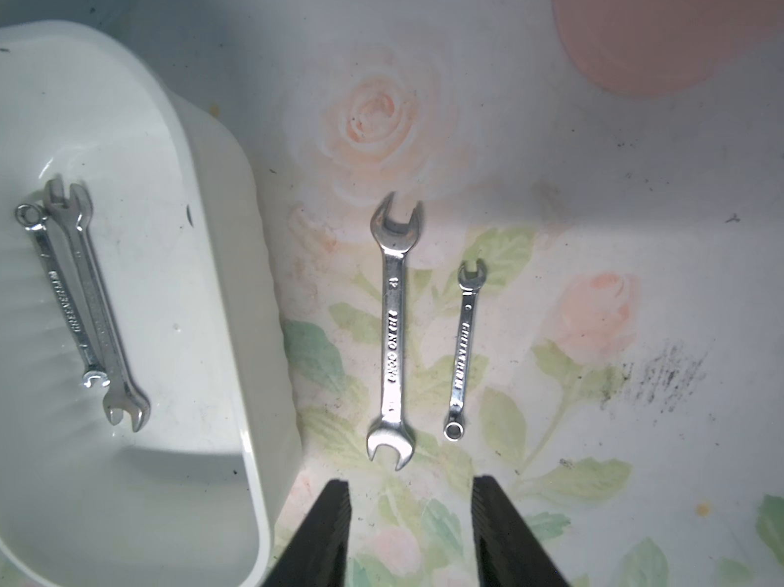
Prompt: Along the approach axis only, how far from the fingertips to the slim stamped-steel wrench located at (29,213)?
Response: 5.3 in

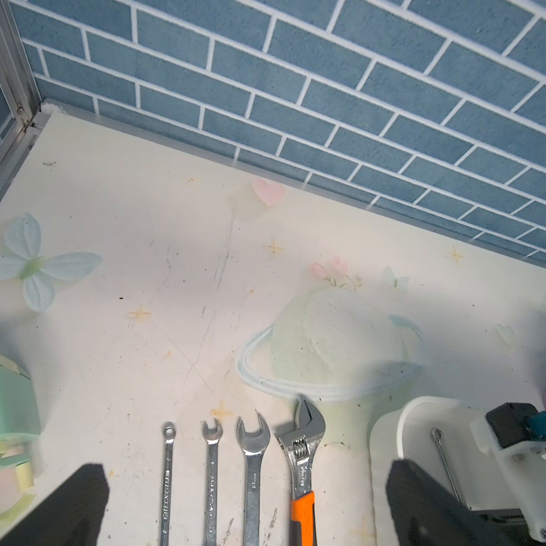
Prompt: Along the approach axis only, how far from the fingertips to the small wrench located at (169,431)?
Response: 6.0 in

